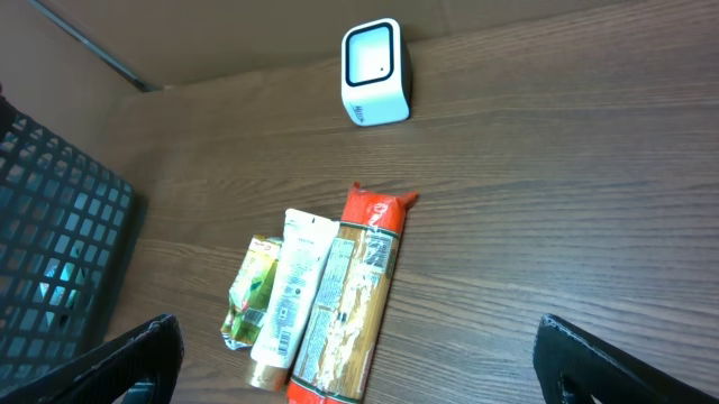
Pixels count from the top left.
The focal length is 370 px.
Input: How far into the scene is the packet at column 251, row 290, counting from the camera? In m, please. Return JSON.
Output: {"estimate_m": 0.446}
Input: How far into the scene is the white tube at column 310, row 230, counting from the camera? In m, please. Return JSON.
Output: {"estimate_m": 0.467}
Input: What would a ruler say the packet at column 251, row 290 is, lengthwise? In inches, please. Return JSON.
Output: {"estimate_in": 5.4}
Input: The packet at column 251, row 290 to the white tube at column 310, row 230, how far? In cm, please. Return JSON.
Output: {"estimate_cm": 10.3}
